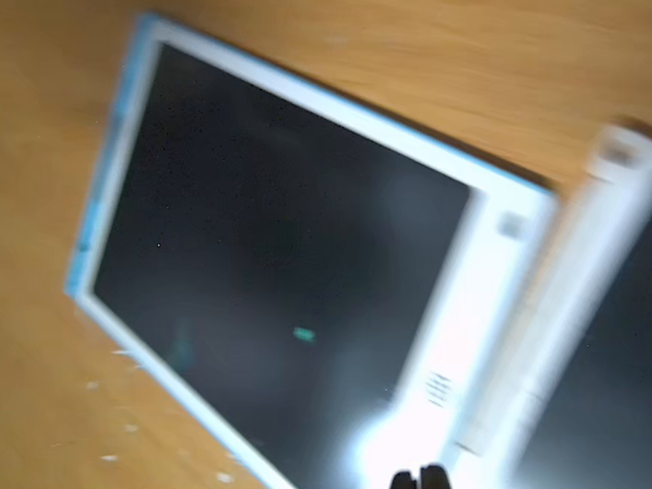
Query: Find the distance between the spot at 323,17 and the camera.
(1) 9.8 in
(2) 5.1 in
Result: (1) 9.8 in
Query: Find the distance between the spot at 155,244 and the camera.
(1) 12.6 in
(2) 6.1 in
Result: (1) 12.6 in
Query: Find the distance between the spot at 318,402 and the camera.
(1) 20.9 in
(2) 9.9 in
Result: (2) 9.9 in
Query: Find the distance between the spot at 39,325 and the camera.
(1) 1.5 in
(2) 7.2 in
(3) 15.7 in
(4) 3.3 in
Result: (3) 15.7 in
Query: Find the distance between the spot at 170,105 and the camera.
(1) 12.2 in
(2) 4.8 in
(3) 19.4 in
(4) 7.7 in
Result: (1) 12.2 in
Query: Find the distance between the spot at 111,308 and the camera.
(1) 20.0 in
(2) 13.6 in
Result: (2) 13.6 in
